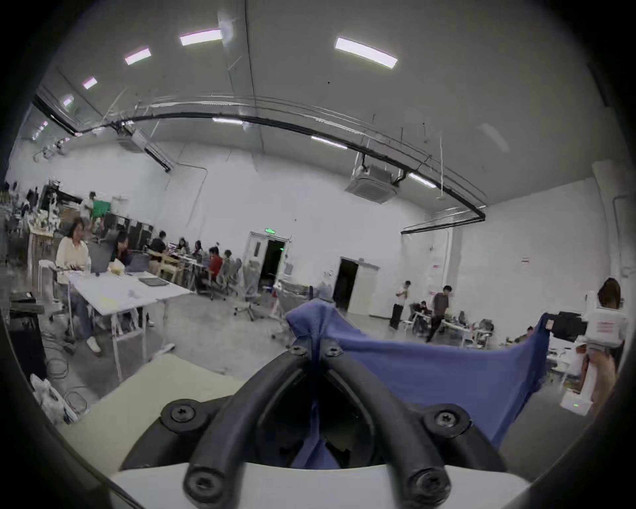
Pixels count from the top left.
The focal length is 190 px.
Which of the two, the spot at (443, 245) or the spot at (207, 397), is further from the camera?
the spot at (443, 245)
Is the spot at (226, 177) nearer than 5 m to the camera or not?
no
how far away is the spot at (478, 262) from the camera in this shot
5.60 m
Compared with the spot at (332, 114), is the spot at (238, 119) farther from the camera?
no
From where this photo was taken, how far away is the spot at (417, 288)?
7.60 m
